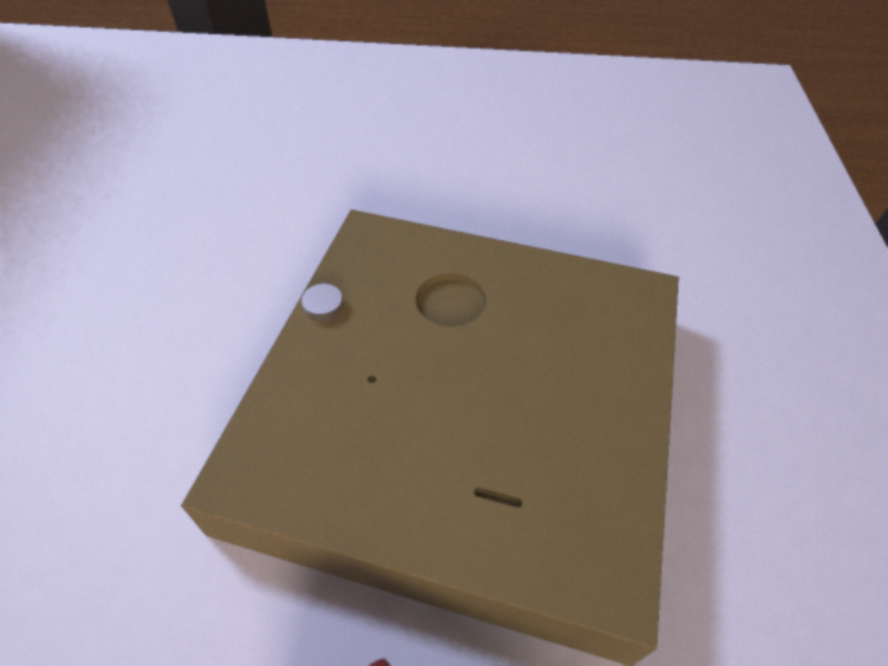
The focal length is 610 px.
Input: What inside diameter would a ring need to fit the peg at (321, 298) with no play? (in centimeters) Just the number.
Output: 2
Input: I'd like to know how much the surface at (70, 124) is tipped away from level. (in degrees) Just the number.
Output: 0
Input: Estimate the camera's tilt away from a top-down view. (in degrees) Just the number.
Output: 38
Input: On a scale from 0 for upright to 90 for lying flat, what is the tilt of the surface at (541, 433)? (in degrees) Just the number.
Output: 90
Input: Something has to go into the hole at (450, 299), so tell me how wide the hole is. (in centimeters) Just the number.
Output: 4
